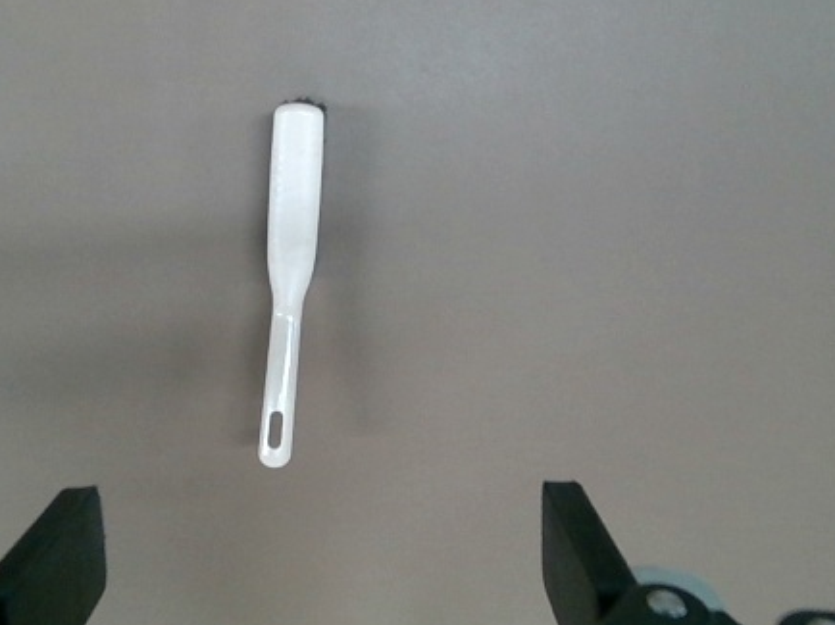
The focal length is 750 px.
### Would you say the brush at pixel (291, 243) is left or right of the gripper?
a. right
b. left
b

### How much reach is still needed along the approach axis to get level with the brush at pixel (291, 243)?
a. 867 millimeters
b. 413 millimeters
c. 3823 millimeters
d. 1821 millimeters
b

